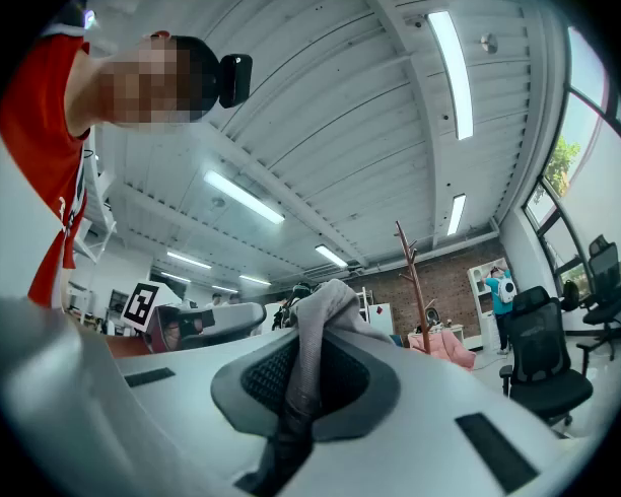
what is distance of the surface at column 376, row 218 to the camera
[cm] Maybe 274.8cm.
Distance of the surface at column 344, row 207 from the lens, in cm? Depth: 251.4cm.
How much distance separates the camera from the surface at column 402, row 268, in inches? Maybe 156.1in.
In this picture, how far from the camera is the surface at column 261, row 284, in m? 5.475m.
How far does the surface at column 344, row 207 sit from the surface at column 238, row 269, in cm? Estimated: 411.9cm.
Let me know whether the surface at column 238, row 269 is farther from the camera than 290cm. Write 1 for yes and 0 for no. 1
